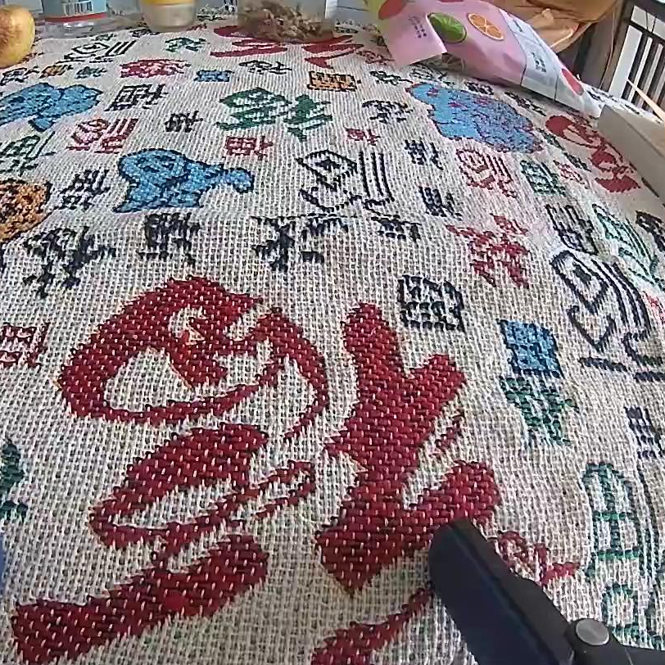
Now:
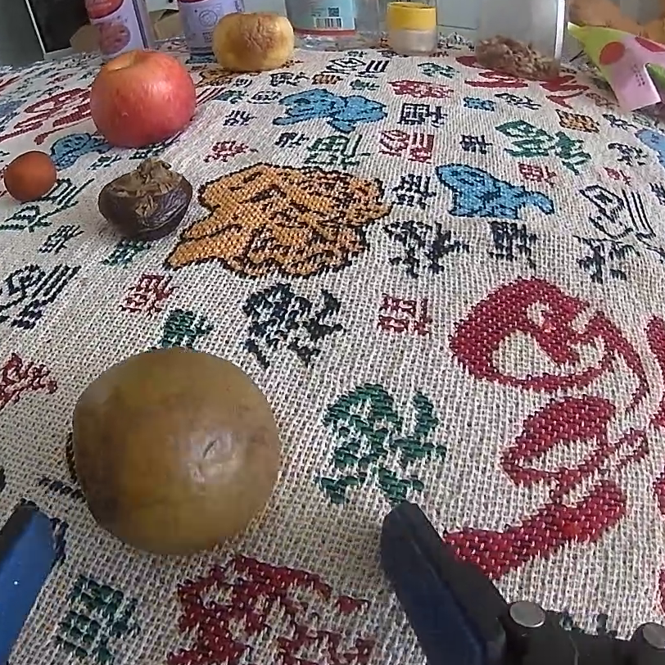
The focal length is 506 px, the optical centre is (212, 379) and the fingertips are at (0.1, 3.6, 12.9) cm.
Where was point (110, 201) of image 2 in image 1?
out of view
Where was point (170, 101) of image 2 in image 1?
out of view
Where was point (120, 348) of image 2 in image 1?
out of view
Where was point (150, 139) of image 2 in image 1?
out of view
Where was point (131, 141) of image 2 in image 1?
out of view
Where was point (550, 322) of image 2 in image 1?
[198, 331]
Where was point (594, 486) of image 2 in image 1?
[219, 544]
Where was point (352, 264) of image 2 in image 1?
out of view
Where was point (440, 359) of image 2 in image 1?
[41, 397]
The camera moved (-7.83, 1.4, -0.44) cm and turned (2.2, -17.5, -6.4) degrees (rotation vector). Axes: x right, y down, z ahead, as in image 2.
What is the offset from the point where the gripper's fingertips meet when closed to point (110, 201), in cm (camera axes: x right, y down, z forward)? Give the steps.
Same point in image 1: out of view, so can't triangulate
Estimated depth ≈ 21.2 cm
Right of the camera ≈ -4.5 cm
Down from the camera ≈ -7.9 cm
From the fingertips = (right, down, depth) − fingertips = (-4.5, -7.9, 21.2) − (0.1, 3.6, 12.9) = (-4.6, -11.5, 8.3) cm
Is that point where the fingertips would close? no
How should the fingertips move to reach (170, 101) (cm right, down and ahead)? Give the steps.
Same point in image 1: out of view, so can't triangulate
Estimated depth ≈ 26.9 cm
Right of the camera ≈ -2.5 cm
Down from the camera ≈ -16.6 cm
From the fingertips = (right, down, depth) − fingertips = (-2.5, -16.6, 26.9) − (0.1, 3.6, 12.9) = (-2.6, -20.2, 14.0) cm
Is that point where the fingertips would close? no
